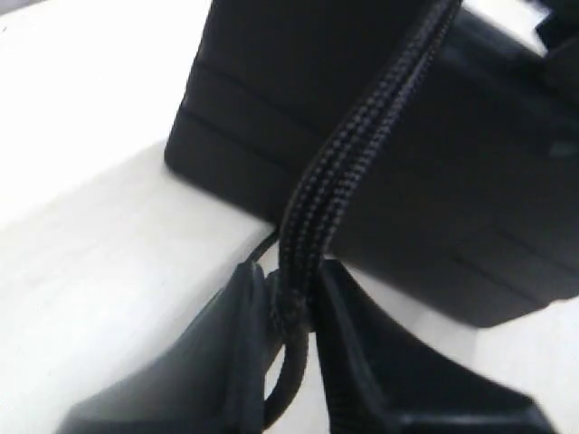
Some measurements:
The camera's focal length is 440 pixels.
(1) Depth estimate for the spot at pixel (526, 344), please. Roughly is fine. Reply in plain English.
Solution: The distance between the camera and the spot at pixel (526, 344) comes out to 35 cm.
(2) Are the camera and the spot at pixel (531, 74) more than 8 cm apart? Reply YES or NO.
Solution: YES
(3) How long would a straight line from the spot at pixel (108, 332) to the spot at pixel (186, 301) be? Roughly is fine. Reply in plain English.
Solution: The distance separating the spot at pixel (108, 332) and the spot at pixel (186, 301) is roughly 5 cm.
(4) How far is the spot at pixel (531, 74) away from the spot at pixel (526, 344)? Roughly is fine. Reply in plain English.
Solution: As the crow flies, the spot at pixel (531, 74) to the spot at pixel (526, 344) is 25 cm.
